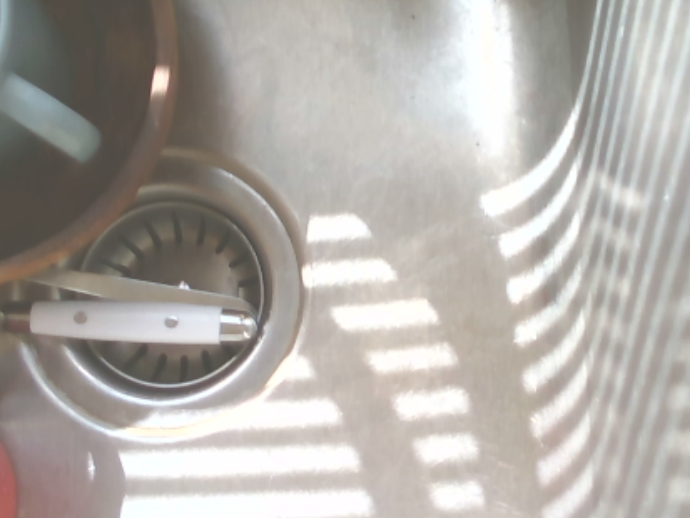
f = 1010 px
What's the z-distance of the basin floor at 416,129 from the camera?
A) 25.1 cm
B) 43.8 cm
B
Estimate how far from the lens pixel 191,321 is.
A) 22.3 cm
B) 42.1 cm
B
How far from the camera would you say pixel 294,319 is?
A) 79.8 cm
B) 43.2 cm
B
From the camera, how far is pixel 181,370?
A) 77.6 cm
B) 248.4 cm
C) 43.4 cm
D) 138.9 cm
C
